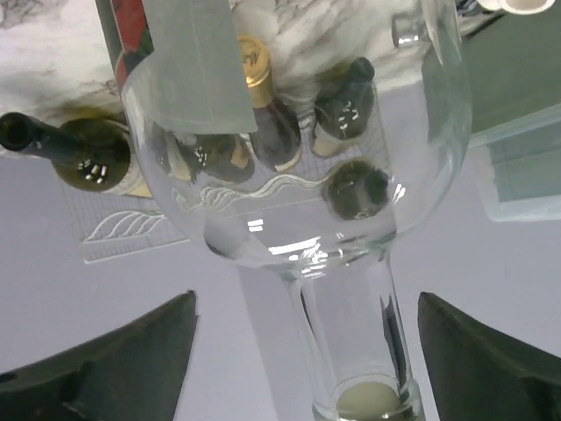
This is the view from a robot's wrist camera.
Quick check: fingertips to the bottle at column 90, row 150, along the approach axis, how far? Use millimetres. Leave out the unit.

224

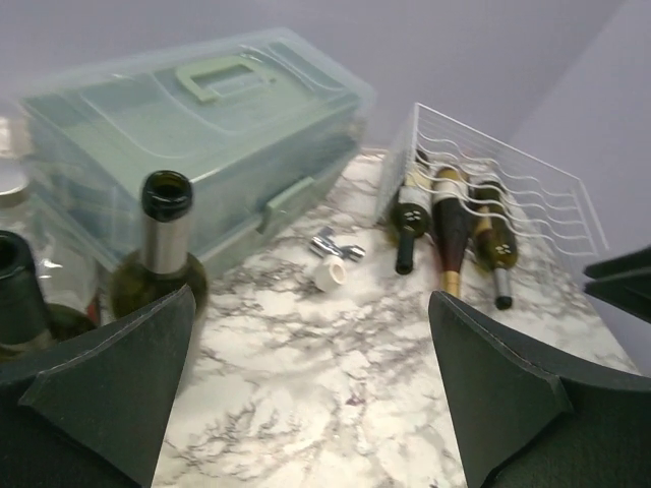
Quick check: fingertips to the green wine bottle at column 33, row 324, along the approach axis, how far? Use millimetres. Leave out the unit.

15

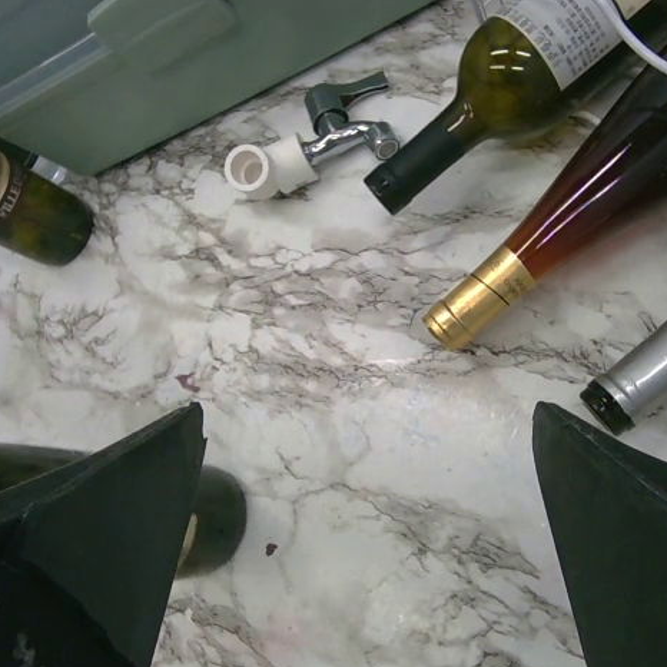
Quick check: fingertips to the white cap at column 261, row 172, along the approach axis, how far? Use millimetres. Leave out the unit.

277

